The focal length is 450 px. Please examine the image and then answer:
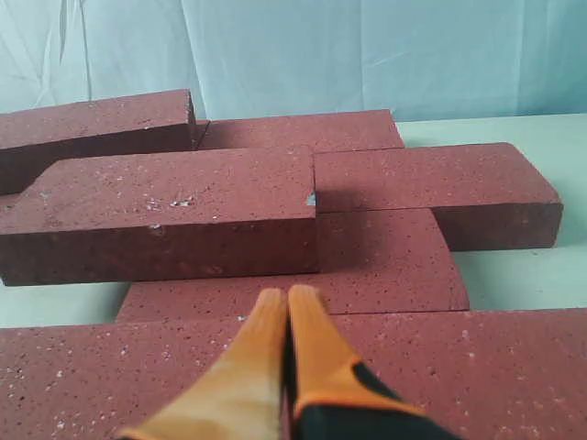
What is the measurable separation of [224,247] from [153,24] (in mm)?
468

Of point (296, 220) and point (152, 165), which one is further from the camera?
point (152, 165)

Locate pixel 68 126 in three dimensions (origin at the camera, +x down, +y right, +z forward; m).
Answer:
(-0.080, -0.240, 0.489)

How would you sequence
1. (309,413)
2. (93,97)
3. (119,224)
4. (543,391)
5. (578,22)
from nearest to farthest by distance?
1. (309,413)
2. (543,391)
3. (119,224)
4. (578,22)
5. (93,97)

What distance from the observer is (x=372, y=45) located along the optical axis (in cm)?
65.8

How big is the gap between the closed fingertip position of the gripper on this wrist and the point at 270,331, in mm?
29

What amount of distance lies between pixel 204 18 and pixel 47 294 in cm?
43.0

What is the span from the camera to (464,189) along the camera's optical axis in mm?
414

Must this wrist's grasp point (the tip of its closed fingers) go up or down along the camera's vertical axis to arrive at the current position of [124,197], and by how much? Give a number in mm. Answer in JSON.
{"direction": "up", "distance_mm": 34}

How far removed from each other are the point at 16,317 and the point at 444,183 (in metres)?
0.394

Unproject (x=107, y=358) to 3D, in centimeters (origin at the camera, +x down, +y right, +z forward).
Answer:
(9.4, -11.0, 27.2)

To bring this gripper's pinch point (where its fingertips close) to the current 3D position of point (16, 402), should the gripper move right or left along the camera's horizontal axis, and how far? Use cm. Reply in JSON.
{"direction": "left", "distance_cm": 14.6}

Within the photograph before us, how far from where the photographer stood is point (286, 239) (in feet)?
1.041

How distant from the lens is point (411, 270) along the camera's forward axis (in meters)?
0.326

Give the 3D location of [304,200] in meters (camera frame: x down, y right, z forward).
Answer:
(0.000, 0.009, 0.326)

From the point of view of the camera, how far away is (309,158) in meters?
0.383

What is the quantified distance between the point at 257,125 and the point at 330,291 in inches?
12.53

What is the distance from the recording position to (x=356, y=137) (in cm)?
52.6

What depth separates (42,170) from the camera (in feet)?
1.547

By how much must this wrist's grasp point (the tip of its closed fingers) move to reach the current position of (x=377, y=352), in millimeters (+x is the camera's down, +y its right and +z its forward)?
(51, 47, 129)

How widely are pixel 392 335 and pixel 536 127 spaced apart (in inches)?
19.51

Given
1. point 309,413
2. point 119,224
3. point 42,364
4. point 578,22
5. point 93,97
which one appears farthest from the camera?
point 93,97

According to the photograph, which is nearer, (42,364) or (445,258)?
(42,364)

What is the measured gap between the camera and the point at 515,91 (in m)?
0.682

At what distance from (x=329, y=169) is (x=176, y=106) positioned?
19.1 cm

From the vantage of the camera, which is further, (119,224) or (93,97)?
(93,97)

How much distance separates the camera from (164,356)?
0.883 feet
